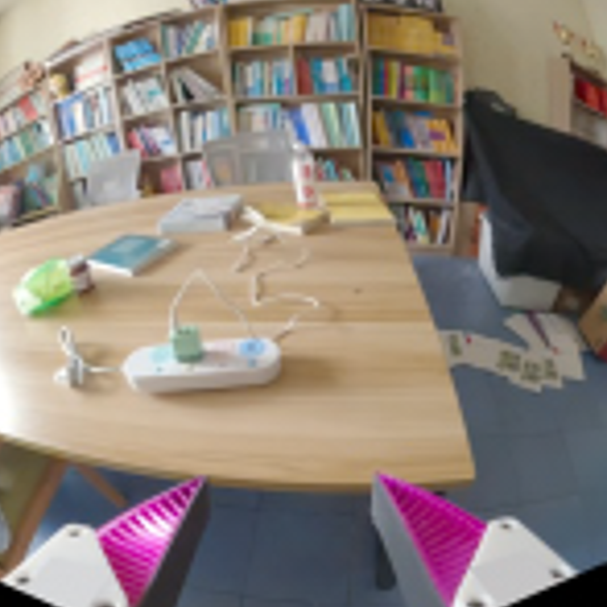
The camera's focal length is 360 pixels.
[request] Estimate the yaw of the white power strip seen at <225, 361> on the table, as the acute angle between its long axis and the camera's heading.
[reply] 86°
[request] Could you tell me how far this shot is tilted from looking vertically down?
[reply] 56°
